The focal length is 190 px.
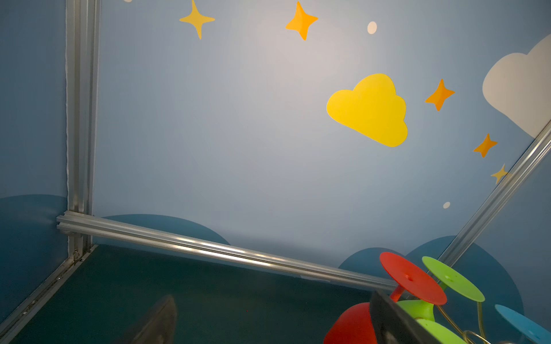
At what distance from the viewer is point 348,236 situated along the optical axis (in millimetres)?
637

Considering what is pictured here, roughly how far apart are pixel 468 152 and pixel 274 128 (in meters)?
0.591

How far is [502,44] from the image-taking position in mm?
460

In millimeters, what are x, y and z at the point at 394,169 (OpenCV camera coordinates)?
(357, -58, 558)

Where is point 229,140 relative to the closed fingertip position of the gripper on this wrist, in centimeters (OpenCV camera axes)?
(-9.6, -16.1, 35.5)

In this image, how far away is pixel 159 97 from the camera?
39.2cm

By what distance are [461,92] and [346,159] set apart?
1.065 ft

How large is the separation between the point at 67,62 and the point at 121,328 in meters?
0.457

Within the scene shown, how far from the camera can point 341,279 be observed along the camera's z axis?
641 mm

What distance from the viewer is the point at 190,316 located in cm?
42.9

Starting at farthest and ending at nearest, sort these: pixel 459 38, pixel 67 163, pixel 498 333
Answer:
pixel 498 333
pixel 459 38
pixel 67 163

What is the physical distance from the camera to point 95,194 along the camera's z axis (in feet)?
1.473

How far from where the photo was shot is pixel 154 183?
0.461m

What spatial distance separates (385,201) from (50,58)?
2.632 ft

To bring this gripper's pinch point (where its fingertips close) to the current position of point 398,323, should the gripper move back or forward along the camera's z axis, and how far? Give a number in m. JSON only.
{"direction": "back", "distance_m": 0.023}

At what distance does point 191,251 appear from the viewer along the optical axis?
0.499 meters

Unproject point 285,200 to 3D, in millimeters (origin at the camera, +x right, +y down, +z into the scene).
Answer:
(41, 26, 541)

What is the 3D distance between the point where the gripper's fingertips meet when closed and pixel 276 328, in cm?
47.4

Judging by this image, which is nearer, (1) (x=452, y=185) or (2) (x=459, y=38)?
(2) (x=459, y=38)

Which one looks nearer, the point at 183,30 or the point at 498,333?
the point at 183,30

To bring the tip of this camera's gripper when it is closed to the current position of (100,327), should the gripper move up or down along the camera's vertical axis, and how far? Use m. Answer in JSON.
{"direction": "down", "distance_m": 0.182}

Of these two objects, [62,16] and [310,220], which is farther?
[310,220]

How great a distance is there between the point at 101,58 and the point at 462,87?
2.633ft

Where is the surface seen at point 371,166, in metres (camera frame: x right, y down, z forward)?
(0.282, -0.064, 0.542)

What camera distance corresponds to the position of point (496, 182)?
2.098 feet

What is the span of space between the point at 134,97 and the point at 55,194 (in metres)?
0.243

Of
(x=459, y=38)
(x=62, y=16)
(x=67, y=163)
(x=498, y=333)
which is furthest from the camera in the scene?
(x=498, y=333)
